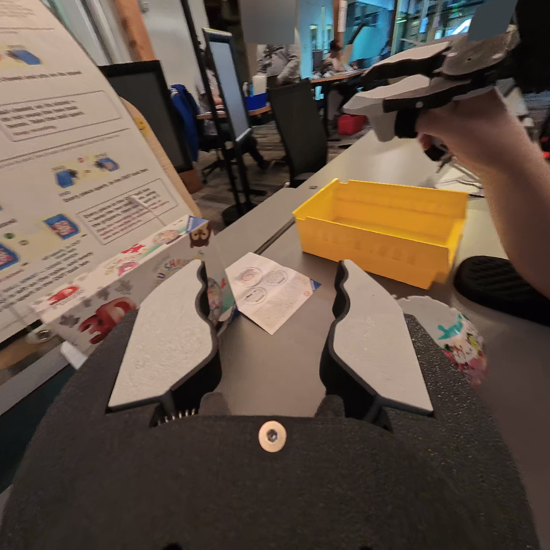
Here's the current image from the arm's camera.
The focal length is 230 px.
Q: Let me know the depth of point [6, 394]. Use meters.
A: 0.36
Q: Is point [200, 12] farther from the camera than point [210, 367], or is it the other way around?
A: point [200, 12]
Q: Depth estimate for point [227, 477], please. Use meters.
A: 0.04
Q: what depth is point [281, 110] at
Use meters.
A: 1.20
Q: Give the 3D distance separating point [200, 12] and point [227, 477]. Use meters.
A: 6.55
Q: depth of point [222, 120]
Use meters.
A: 2.30
